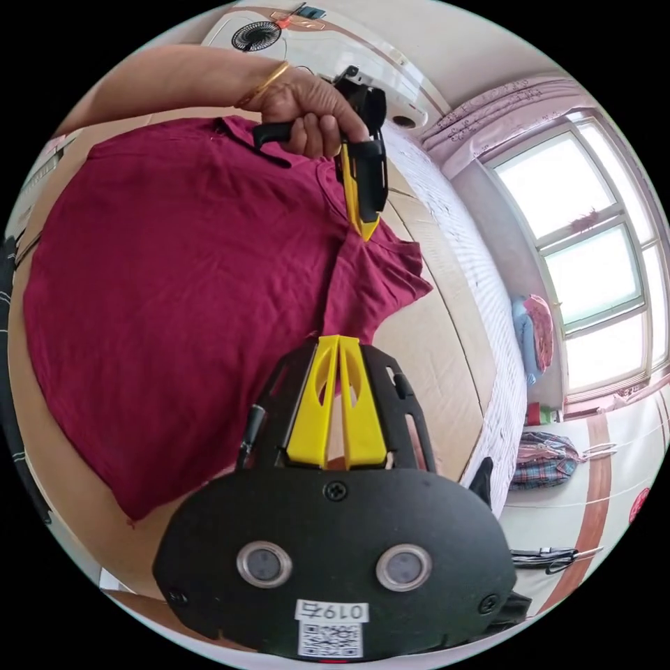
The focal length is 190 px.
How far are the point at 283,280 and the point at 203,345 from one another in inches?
6.84

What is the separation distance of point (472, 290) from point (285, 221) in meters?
1.29

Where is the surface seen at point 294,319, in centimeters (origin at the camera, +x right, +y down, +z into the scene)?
(-6.9, -3.9, 32.0)

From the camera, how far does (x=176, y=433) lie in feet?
0.62

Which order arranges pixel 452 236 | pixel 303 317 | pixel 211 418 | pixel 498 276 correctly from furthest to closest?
pixel 498 276, pixel 452 236, pixel 303 317, pixel 211 418

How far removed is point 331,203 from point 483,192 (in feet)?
12.52

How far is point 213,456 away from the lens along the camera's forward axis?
210 mm

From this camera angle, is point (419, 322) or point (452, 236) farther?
point (452, 236)

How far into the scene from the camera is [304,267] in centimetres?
35.6

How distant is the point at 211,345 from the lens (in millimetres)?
247

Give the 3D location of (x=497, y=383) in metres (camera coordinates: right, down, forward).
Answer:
(1.121, 0.287, 1.052)

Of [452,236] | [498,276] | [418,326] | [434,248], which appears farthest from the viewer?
[498,276]

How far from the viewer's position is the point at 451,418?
53.5cm

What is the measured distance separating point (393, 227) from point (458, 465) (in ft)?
2.88

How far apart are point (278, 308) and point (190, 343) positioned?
148mm

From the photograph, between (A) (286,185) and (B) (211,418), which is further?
(A) (286,185)

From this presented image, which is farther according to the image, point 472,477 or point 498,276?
point 498,276

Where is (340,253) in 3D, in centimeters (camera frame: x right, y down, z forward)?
(1.0, -18.7, 38.6)

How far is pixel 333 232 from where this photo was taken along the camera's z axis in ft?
1.38

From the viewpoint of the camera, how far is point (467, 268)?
121.4 cm

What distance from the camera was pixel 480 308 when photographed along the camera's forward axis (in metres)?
1.14

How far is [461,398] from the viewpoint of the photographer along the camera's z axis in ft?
1.97

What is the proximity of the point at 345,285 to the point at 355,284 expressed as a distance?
0.03m
